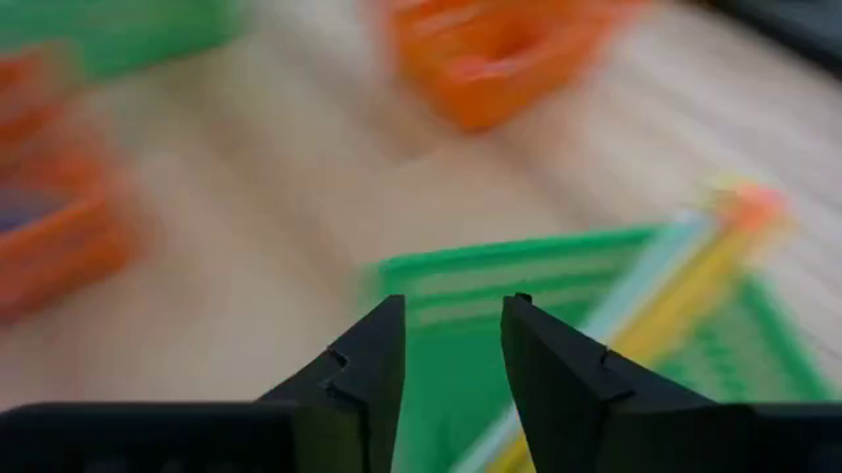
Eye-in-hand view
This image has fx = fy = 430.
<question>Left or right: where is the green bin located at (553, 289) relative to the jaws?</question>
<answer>right</answer>
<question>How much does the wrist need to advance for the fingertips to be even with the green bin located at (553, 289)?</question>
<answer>3.2 inches</answer>
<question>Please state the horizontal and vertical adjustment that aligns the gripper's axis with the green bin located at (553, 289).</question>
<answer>2.0 inches right / 1.4 inches down</answer>
